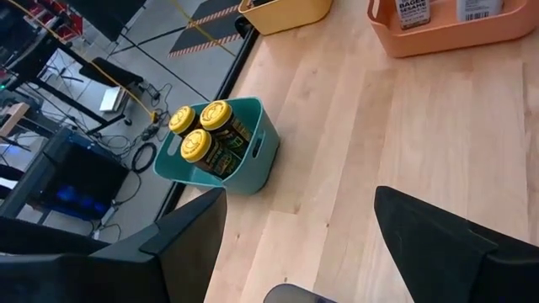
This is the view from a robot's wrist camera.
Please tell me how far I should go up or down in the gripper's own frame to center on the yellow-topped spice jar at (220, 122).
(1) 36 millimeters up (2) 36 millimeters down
(2) 36 millimeters down
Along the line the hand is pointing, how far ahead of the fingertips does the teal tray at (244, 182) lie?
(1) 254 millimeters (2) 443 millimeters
(1) 254 millimeters
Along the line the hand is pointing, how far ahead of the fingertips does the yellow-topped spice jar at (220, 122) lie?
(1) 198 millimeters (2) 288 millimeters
(2) 288 millimeters
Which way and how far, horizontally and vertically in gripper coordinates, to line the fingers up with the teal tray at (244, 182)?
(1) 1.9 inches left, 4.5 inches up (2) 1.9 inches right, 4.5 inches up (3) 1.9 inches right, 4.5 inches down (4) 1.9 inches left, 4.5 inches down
(4) 1.9 inches left, 4.5 inches down
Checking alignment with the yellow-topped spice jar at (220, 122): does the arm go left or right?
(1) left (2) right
(1) left
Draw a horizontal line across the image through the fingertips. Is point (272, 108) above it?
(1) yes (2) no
(1) yes
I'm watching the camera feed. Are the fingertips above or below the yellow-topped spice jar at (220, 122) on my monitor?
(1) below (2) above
(1) below
